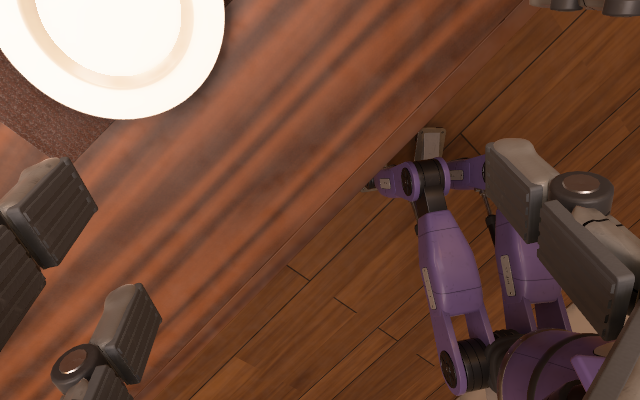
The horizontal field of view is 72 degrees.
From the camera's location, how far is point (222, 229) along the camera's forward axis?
0.675 m

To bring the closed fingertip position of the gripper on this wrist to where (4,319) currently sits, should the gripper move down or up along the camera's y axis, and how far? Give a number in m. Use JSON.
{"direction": "down", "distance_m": 0.024}

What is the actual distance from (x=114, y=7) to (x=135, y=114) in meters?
0.124

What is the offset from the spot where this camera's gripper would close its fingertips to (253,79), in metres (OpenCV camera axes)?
(-0.081, -0.162, 0.434)

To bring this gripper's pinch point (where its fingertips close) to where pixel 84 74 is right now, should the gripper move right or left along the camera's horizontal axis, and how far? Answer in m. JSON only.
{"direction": "left", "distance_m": 0.277}

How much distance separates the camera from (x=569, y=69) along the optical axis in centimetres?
148.6

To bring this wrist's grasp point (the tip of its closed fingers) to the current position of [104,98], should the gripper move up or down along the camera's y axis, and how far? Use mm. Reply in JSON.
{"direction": "up", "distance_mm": 128}

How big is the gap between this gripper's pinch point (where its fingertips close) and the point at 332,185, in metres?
0.524

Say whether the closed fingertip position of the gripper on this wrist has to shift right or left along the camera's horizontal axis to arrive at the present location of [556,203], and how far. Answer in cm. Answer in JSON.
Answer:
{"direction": "right", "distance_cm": 6.7}

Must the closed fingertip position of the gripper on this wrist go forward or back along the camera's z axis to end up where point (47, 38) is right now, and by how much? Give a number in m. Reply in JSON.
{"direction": "forward", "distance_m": 0.361}

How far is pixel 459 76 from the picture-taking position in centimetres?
63.8

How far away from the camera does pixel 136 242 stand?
2.158ft

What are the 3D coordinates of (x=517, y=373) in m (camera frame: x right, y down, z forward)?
(0.334, 0.293, 0.751)

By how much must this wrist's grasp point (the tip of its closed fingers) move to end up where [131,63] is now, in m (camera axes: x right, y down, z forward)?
(-0.224, -0.170, 0.391)

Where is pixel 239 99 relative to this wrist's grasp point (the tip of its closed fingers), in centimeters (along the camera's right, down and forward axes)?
(-10.1, -13.8, 44.2)

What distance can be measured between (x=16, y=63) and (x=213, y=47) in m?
0.223

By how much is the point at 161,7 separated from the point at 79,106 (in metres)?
0.157

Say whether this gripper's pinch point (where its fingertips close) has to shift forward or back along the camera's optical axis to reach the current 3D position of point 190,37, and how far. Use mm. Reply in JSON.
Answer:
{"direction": "forward", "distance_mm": 382}

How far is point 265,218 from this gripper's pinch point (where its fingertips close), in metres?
0.532

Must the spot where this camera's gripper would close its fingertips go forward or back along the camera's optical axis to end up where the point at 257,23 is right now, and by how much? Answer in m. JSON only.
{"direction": "forward", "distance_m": 0.405}
